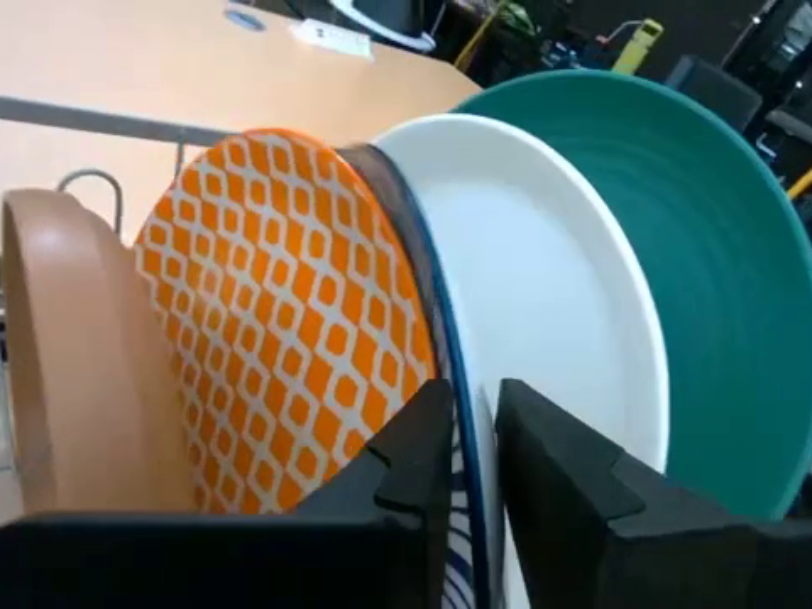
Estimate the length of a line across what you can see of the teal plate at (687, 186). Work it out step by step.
Real span ~ 18.3 cm
Edge pixels: (574, 72), (806, 473)
Span in pixels = sqrt((806 - 574)**2 + (473 - 72)**2) = 463 px
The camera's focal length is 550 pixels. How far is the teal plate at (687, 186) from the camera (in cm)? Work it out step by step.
Distance = focal length * real span / span in pixels = 550 * 18.3 / 463 = 21.7 cm
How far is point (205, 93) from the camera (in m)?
0.665
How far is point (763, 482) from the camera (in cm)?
19.5
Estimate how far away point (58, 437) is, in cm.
9.7
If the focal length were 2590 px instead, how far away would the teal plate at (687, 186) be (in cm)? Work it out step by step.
Distance = focal length * real span / span in pixels = 2590 * 18.3 / 463 = 102.4 cm
